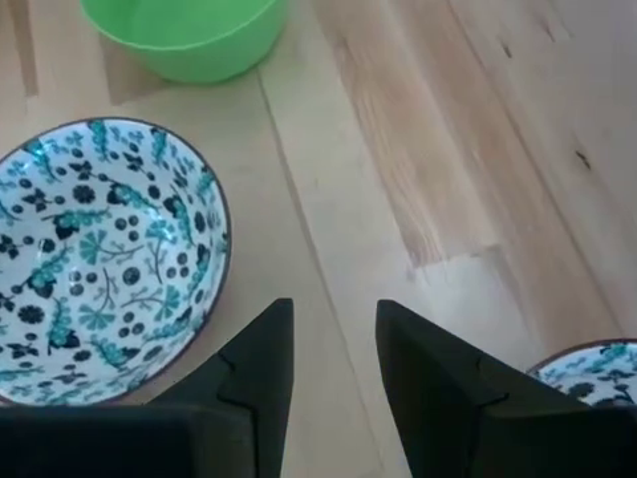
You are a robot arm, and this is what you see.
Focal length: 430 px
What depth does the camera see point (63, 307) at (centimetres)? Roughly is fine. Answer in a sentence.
I'd estimate 20 cm.
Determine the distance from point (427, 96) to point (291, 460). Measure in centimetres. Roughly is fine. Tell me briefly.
~20 cm
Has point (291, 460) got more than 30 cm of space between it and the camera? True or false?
False.
